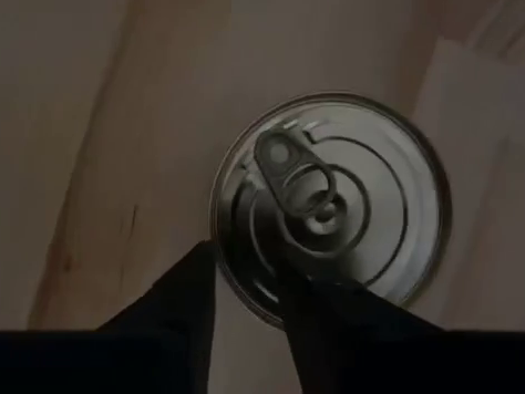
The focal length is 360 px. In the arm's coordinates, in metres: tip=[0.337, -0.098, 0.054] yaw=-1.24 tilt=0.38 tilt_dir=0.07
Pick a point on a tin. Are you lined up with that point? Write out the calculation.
Tin: pixel (336, 206)
Where the gripper would land: (228, 243)
Gap right in the image ≈ 0.048 m
Gap up in the image ≈ 0.016 m
Image right, in the arm's axes = (cos(yaw), sin(yaw)) = (cos(-1.24), sin(-1.24)) = (0.325, -0.946)
Image up, in the arm's axes = (-sin(yaw), cos(yaw)) = (0.946, 0.325)
Move = gap right · image right + gap up · image up = 0.048 · (0.325, -0.946) + 0.016 · (0.946, 0.325) = (0.031, -0.040) m
Target = tip + move = (0.337, -0.098) + (0.031, -0.040) = (0.368, -0.138) m
Length of the move = √(0.031² + (-0.040)²) = 0.051 m
Lined up (within 0.02 m)? 0.051 ≥ 0.02, so no
